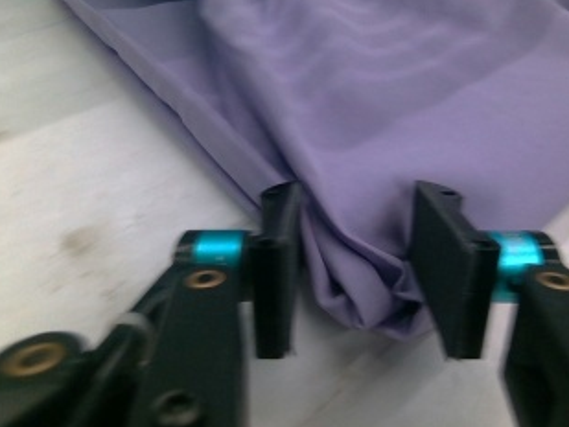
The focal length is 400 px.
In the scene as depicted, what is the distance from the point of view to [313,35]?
0.436 ft

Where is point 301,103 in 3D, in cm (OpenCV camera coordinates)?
(0.5, -3.2, 11.8)

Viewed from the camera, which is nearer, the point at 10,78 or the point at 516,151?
the point at 516,151

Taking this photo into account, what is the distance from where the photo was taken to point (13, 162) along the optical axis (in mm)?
127

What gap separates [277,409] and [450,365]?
0.148 feet

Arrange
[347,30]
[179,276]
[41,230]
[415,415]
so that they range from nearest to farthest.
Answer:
[179,276], [415,415], [41,230], [347,30]

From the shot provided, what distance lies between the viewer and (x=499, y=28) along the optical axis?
14.8cm

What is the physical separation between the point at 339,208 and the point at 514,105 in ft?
0.265

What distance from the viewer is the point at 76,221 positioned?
4.63 inches

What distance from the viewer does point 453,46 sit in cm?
14.1

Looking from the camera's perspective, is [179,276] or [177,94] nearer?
[179,276]

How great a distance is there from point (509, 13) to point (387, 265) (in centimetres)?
12.7

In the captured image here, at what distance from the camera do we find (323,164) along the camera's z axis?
0.350 feet

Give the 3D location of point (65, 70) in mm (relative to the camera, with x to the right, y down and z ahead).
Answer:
(-76, -50, 146)

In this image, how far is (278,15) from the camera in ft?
0.455

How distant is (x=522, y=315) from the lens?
0.211 ft

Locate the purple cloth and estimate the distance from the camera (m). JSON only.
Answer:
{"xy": [446, 109], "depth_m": 0.127}

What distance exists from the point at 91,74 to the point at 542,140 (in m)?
0.156
